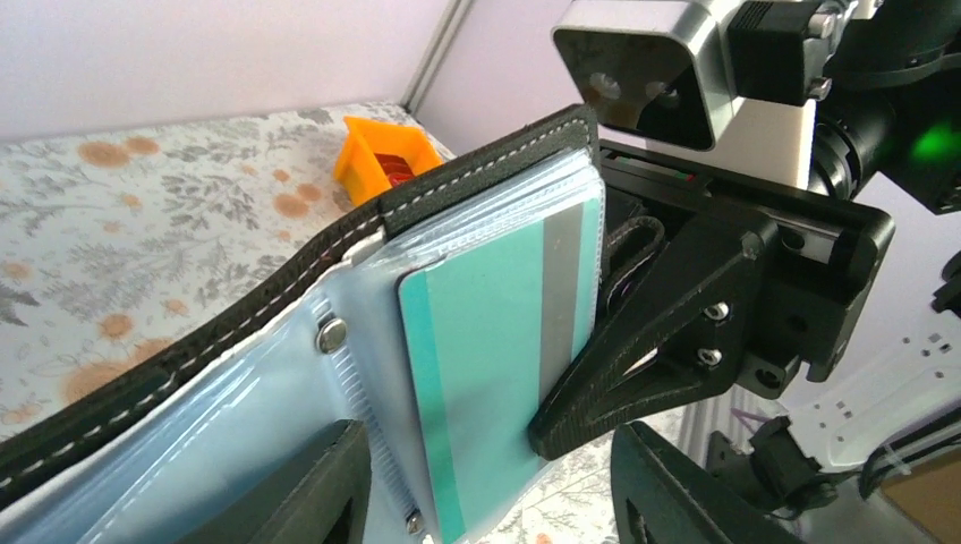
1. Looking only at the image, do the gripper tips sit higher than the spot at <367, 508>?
Yes.
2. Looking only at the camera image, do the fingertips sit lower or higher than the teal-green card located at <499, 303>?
Lower.
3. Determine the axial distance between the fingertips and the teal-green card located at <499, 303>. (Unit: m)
0.02 m.
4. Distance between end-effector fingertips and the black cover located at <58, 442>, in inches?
3 in.
